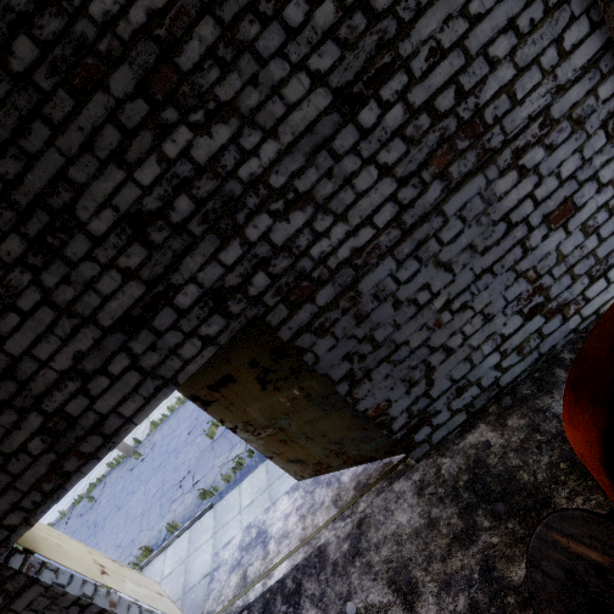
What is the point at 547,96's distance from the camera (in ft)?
16.5

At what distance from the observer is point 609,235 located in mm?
5827

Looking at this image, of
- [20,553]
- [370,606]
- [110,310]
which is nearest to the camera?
[110,310]

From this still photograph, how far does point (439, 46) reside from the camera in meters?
4.64

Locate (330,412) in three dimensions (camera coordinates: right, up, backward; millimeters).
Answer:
(408, -1819, -6584)

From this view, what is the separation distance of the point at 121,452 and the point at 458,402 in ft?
66.0

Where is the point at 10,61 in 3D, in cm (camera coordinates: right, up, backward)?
(-293, 241, -397)

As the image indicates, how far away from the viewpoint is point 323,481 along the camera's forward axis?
816cm

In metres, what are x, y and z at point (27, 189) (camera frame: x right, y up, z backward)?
(-3.05, 1.27, -4.31)

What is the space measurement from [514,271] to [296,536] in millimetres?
6134

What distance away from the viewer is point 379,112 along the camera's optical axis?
4.74 m

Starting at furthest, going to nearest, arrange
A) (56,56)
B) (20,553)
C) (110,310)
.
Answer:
(20,553) → (110,310) → (56,56)

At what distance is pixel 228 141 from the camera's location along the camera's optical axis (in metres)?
4.53

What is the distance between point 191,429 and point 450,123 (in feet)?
48.0

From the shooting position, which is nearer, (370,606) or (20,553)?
(370,606)

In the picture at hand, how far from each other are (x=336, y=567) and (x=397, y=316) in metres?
4.25

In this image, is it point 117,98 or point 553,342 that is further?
point 553,342

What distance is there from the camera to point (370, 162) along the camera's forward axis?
489 cm

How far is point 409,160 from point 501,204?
1462 millimetres

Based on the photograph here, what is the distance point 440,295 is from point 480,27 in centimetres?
317

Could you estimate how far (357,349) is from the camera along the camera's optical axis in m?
5.65

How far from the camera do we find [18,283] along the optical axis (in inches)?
180
